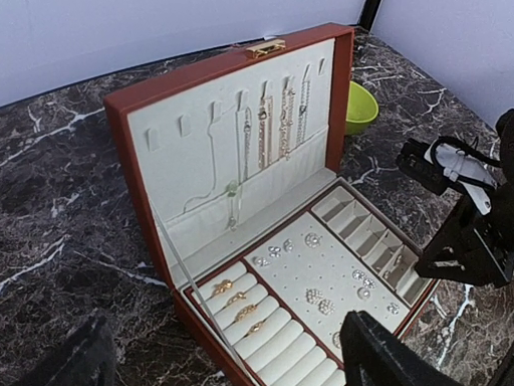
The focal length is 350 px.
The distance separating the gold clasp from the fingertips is 210 mm.
